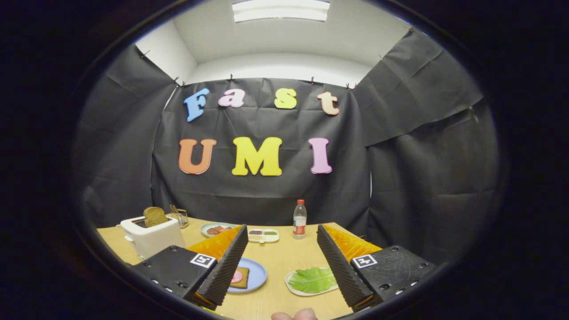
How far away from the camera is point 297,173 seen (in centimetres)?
101.2

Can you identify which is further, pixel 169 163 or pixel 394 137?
pixel 169 163

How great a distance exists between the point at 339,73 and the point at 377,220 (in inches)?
66.84

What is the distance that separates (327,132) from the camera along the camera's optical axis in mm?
1065

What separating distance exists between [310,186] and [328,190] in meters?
0.147

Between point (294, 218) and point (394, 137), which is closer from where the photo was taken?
point (294, 218)

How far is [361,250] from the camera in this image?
79mm

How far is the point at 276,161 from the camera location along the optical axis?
1.018 meters

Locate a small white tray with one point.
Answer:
(292,290)

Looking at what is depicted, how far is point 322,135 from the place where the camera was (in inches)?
41.86

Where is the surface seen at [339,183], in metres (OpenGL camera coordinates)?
(0.383, -0.180, -1.017)

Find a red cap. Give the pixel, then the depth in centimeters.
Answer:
(301, 202), 63.7 centimeters

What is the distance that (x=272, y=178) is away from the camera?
995mm

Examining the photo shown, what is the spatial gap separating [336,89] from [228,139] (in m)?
1.093

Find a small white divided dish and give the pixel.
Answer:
(263,234)

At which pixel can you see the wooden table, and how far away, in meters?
(284,258), 0.424 meters

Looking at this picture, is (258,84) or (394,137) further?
(258,84)

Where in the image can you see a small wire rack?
[179, 216]

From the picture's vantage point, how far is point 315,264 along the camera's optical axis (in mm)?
364

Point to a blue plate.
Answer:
[258, 273]

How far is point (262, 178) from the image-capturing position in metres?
0.990

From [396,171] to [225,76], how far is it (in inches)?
69.06

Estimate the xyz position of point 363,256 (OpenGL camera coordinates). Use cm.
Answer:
(4.9, -7.1, -6.3)
